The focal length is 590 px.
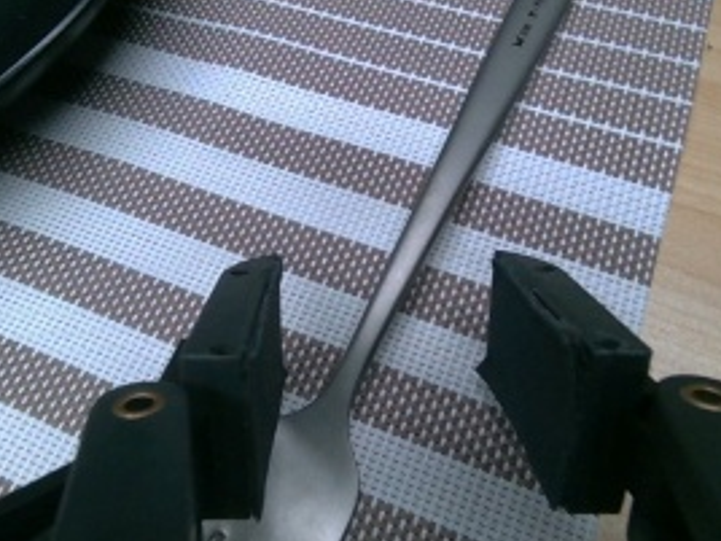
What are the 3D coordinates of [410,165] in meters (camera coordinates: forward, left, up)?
(0.129, -0.011, 0.023)

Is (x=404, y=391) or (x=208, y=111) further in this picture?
(x=208, y=111)

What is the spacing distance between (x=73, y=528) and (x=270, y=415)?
3.5 centimetres

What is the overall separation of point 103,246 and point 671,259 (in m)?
0.118

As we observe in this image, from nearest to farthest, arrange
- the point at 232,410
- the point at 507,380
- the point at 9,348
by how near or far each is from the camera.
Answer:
the point at 232,410 < the point at 507,380 < the point at 9,348

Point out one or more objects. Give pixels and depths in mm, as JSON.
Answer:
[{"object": "mat", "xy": [176, 114], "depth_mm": 136}, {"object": "fork", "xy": [442, 187], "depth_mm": 123}]

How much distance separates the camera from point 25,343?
11.4 centimetres

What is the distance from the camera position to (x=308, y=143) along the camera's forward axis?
132 mm

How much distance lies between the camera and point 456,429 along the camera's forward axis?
107 millimetres

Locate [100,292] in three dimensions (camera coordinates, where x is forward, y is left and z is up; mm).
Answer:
(119, 54, -4)

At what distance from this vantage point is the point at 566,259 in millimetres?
120

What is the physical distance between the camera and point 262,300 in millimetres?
81

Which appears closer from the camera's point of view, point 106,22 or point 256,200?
point 256,200

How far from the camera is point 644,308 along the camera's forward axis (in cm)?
11.5

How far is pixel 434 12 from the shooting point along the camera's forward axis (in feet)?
0.485

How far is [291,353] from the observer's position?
11.3 centimetres

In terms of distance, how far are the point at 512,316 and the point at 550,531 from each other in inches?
1.62

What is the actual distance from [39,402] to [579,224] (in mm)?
113
